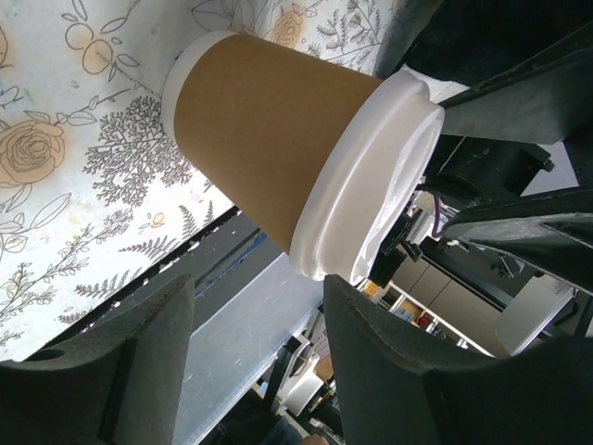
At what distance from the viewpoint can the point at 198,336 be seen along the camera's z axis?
0.373m

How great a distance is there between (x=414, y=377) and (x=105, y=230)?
174 mm

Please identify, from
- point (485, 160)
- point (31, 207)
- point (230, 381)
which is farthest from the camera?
point (230, 381)

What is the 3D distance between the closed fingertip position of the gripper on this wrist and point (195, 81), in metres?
0.086

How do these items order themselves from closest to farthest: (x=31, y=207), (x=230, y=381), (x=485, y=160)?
(x=31, y=207) → (x=485, y=160) → (x=230, y=381)

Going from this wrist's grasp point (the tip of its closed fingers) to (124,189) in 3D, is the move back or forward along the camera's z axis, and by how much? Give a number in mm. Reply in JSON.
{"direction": "forward", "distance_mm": 39}

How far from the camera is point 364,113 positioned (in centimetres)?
13.0

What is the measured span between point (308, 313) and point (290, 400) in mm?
362

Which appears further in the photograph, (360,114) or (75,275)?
(75,275)

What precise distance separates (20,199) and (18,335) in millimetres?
81

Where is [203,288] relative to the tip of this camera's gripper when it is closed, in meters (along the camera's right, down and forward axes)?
(-0.063, 0.034, 0.172)

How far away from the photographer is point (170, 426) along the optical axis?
0.362 ft

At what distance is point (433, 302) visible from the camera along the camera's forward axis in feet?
14.454

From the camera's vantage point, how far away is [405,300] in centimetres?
446.4

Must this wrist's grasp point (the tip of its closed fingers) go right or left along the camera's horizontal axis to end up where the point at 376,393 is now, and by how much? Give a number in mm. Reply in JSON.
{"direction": "right", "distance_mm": 30}

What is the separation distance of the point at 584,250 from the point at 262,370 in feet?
2.123

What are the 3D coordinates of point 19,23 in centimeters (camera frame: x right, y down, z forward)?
(-8.3, -6.0, 11.3)

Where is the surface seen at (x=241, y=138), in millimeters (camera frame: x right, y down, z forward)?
(-21, -32, 151)

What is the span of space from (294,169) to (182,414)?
45.6cm

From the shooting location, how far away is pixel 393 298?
4.472m

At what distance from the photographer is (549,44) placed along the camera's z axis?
0.300 m

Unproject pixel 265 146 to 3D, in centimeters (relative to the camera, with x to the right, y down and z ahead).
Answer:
(-1.2, -2.7, 14.5)

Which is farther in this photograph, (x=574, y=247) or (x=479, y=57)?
(x=479, y=57)

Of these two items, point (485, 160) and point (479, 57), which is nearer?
point (479, 57)

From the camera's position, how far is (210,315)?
366mm

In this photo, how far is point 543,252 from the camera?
17.6 centimetres

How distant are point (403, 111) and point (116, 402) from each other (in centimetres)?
11.5
